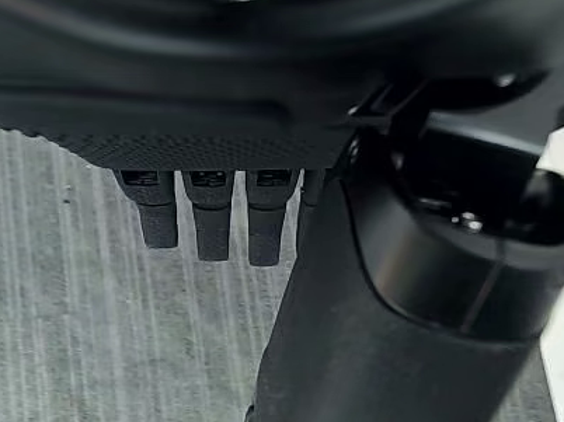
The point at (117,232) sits 56.8cm from the camera.
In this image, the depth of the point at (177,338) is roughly 54.6cm.
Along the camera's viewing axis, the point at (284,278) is 57.8cm out.
